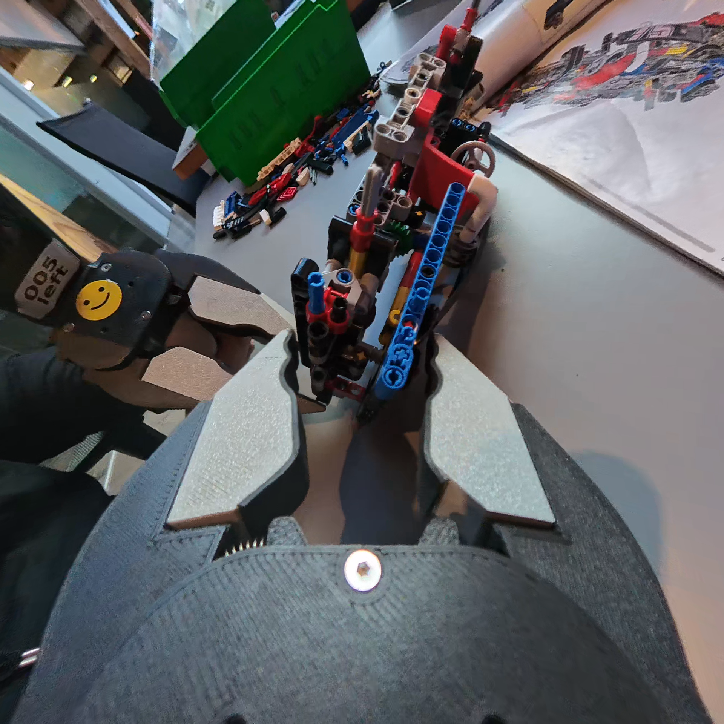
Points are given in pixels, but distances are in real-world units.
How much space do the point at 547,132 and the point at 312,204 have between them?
25.1 centimetres

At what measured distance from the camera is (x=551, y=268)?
0.542ft

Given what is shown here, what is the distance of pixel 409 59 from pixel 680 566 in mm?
538

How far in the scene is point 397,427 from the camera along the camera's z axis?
0.17 m

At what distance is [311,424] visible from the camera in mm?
207

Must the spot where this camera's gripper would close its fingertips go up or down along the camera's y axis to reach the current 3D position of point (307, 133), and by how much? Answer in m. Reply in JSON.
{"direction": "up", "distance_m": 0.361}

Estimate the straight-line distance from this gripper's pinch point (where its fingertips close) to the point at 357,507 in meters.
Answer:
0.09

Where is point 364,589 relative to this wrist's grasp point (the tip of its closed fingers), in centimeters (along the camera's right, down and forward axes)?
(0.1, 5.2, -10.3)

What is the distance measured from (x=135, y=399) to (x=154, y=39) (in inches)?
33.23

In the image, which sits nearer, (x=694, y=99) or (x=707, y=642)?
(x=707, y=642)

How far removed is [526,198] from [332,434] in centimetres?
19.7

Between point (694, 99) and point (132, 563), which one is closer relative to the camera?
point (132, 563)

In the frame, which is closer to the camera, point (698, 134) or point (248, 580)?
point (248, 580)

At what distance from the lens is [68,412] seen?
1.001 ft

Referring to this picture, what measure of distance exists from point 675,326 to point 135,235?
5388mm

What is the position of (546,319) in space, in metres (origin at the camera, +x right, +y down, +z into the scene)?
(0.094, -0.021, 0.154)

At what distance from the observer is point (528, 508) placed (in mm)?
63

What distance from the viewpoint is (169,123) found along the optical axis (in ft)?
13.91

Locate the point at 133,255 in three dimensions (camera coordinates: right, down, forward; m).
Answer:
(-0.139, -0.065, 0.185)

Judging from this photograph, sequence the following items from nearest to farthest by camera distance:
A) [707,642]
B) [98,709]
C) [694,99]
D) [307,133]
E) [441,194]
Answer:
[98,709] < [707,642] < [441,194] < [694,99] < [307,133]

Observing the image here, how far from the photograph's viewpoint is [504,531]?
2.33 inches

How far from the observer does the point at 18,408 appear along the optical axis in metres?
0.29

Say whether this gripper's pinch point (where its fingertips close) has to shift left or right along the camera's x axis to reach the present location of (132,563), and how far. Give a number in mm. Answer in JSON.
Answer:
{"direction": "left", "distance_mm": 40}

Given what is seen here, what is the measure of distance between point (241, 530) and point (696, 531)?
137 mm

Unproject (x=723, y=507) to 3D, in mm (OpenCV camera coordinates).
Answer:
(114, 46, 96)

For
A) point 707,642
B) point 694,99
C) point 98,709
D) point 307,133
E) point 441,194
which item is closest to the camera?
point 98,709

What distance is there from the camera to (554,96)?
8.59 inches
